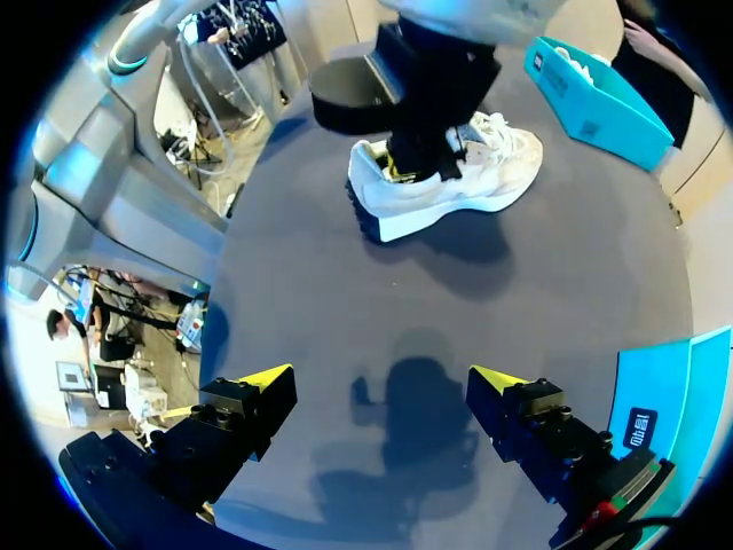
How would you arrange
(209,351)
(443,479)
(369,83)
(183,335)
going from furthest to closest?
(183,335)
(209,351)
(443,479)
(369,83)

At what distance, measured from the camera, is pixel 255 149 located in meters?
1.602

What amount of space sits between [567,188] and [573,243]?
0.103 meters

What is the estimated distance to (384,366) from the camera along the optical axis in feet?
0.866

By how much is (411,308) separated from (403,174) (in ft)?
0.490

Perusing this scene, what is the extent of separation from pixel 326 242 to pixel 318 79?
0.226 metres

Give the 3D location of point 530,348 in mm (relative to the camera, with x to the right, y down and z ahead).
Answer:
(175, 79, 238)

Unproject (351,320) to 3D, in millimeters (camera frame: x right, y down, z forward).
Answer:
(-37, 46, 285)

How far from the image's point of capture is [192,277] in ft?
1.969

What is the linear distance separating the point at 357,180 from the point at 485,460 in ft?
1.136

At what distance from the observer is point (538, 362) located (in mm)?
231

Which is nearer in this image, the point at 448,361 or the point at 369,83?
the point at 369,83

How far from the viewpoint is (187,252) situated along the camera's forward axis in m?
0.528

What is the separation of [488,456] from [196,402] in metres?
1.717

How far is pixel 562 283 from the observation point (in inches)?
9.81

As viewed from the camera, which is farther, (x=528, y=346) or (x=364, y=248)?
(x=364, y=248)

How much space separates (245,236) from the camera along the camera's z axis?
354mm

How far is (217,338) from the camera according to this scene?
12.25 inches

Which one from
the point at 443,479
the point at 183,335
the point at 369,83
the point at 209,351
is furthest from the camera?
the point at 183,335

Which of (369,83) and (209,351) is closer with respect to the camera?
(369,83)

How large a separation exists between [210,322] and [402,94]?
1.328ft

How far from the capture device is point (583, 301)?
237 millimetres

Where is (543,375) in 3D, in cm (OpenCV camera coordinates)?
(19.3, 11.2, 22.6)
